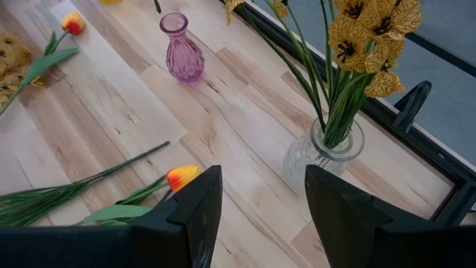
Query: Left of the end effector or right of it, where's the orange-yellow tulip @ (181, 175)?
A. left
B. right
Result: A. left
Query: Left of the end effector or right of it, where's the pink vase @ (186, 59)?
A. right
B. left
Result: B. left
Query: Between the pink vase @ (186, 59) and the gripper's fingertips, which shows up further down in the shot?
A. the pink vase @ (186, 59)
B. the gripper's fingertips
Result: B. the gripper's fingertips
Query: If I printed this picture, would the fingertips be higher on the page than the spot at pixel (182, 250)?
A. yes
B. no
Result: A. yes
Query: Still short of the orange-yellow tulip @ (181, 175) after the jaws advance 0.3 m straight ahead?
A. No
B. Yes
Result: A. No
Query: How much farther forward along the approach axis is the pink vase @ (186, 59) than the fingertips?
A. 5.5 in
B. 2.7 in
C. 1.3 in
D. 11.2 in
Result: D. 11.2 in
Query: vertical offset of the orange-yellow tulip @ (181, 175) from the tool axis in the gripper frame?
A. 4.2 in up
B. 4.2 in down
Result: B. 4.2 in down
